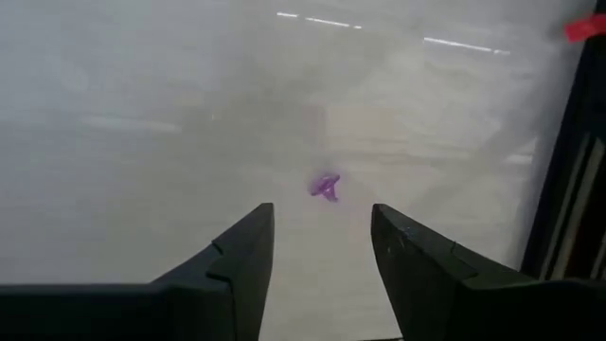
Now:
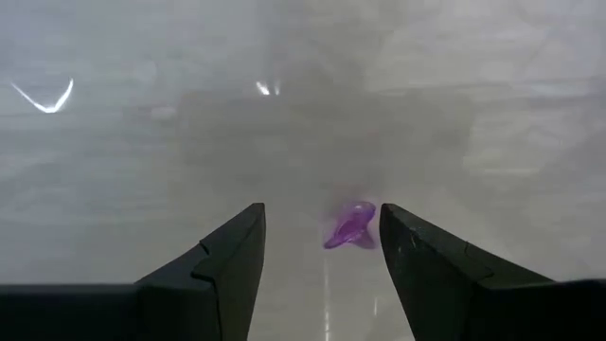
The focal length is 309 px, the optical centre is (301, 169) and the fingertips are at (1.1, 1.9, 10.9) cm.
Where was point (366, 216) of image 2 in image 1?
[333, 180]
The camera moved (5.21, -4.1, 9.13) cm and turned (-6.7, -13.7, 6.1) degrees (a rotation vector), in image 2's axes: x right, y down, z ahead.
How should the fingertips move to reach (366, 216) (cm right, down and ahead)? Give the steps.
Match in image 1: (333, 180)
Lens distortion: small
Without the rotation = (333, 180) rotated by (6.7, 13.7, -6.1) degrees = (410, 136)
Shift in y = 136 - 216 = -80 px
Pixels from centre = 136 - 169 = -33 px
Depth = (focal length · move down - pixels from centre · move ahead) / shift = (309 · (-4.1) - (-33) · 9.13) / (-80) = (-1266.9 - (-301.29)) / (-80) = -965.61 / (-80) = 12.1 cm
Right of the camera = (x - centre x) · depth / focal length = (366 - 301) · 12.1 / 309 = 2.5 cm
Down from the camera = (y - centre y) · depth / focal length = (216 - 169) · 12.1 / 309 = 1.8 cm
Offset = (right, down, depth) - fingertips = (2.5, 1.8, 12.1) - (1.1, 1.9, 10.9) = (1.4, -0.1, 1.2) cm
Would closing now pinch that exact spot? maybe
